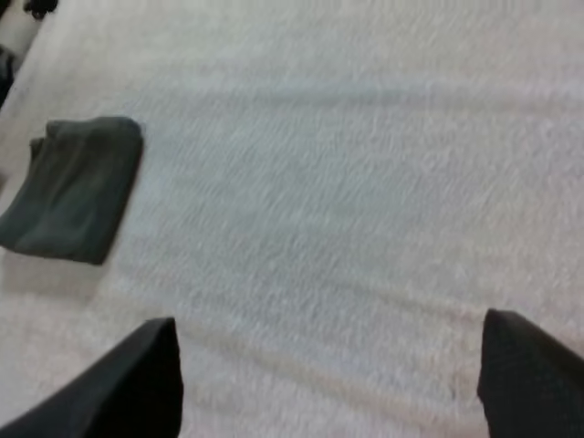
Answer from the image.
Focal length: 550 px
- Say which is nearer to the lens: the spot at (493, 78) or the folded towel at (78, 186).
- The spot at (493, 78)
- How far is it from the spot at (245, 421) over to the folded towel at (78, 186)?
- About 29.6 centimeters
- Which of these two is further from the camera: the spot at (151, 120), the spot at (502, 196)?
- The spot at (151, 120)
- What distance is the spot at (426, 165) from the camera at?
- About 40.3 centimeters
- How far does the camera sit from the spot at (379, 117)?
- About 43.0 centimeters
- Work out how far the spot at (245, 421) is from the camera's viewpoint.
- About 40.6 centimeters
